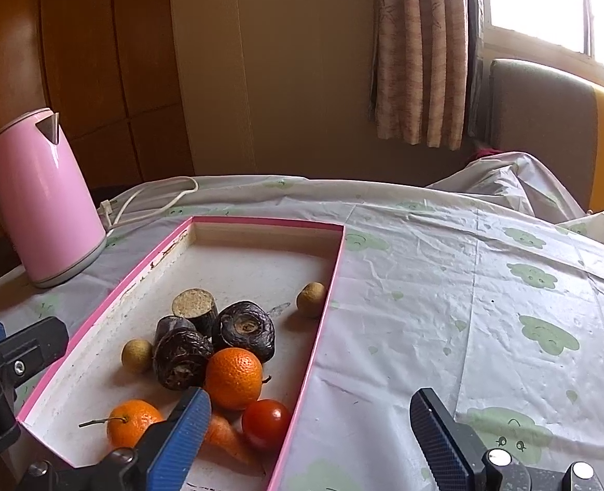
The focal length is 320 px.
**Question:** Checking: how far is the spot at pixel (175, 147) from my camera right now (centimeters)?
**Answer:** 161.4

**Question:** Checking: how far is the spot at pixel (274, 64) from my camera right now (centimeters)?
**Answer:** 129.3

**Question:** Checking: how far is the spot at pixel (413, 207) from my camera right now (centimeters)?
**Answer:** 43.9

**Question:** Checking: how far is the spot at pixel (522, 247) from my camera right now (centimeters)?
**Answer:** 34.6

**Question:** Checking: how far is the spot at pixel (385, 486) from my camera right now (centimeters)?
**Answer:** 13.4

